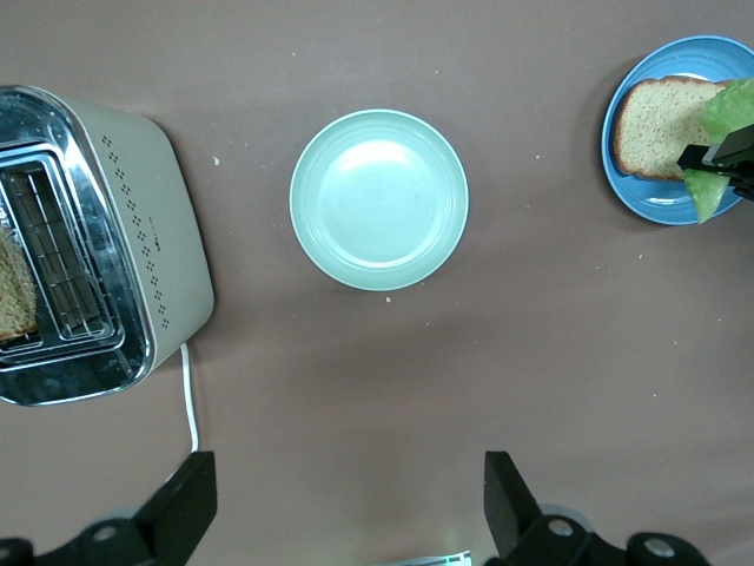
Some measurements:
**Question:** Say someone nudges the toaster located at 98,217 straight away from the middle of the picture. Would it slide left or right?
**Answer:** left

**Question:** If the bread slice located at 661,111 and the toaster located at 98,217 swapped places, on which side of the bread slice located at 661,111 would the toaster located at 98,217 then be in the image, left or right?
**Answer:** right

